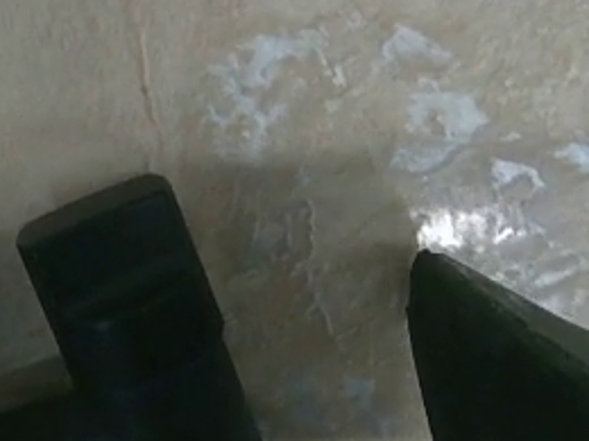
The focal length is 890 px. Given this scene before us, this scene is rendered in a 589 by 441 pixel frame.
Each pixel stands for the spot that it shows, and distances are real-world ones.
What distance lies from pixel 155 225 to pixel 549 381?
2.40 inches

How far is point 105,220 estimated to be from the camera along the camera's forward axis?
13.3 cm

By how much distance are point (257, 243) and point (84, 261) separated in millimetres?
33

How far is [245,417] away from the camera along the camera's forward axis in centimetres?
14.7

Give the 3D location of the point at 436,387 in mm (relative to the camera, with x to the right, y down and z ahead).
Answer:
(20, 25, 139)

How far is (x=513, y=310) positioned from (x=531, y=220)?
0.04 m

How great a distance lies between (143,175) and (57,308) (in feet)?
0.09

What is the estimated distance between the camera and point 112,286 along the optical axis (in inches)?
5.19

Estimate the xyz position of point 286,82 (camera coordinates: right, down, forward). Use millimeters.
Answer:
(-2, -23, 146)

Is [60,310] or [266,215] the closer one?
[60,310]

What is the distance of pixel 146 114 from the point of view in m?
0.14

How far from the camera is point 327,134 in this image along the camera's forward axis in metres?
0.15

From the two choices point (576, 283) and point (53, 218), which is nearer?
point (53, 218)

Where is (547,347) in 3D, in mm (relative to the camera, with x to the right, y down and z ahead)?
(28, 14, 106)

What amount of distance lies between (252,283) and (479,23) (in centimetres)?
5.7

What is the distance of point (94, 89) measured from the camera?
141 mm

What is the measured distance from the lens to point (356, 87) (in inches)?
5.83

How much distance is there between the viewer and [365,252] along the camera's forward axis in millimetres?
157

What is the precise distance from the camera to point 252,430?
0.15 m

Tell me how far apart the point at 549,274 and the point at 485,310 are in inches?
1.86
